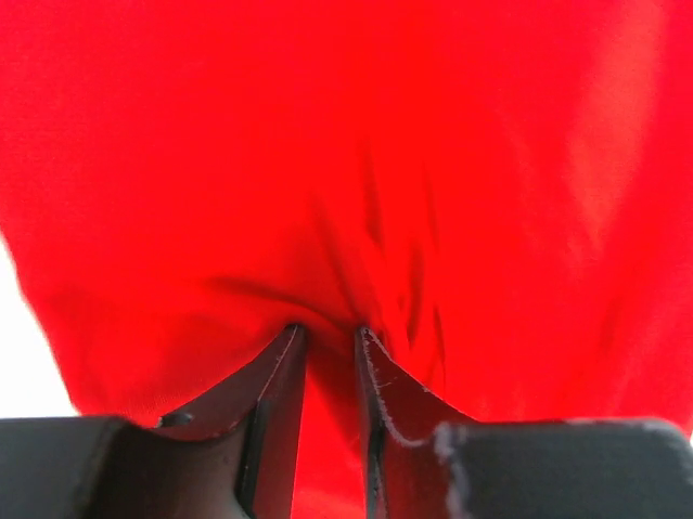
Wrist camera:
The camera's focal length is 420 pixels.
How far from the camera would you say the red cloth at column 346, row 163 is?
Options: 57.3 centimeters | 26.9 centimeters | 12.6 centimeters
12.6 centimeters

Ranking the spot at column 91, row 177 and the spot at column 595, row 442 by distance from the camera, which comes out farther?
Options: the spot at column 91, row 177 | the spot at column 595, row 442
the spot at column 91, row 177

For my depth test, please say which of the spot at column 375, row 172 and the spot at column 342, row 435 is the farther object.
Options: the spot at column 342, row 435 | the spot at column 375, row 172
the spot at column 342, row 435

